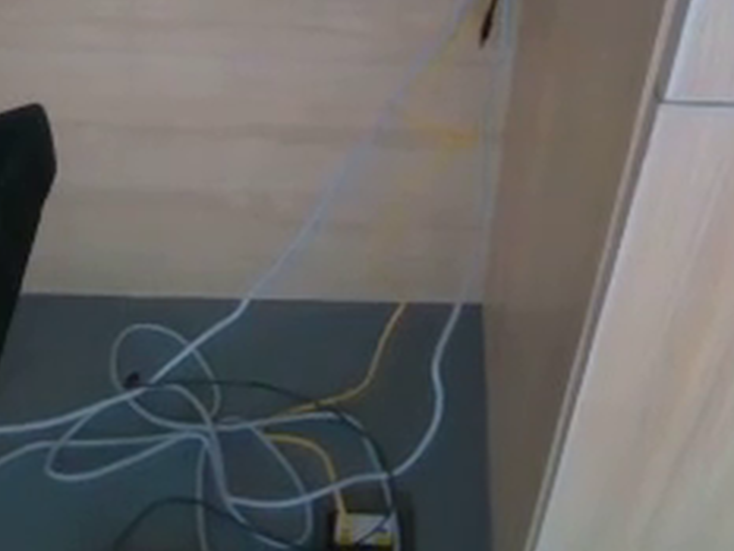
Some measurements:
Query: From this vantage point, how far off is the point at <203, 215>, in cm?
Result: ~127 centimetres
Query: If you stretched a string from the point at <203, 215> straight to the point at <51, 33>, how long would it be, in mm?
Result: ~302 millimetres
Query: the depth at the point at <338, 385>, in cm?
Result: ~130 centimetres
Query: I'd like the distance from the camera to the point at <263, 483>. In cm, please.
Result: ~124 centimetres
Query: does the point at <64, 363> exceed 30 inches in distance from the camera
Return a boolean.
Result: True
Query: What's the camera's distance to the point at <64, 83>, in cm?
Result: ~112 centimetres
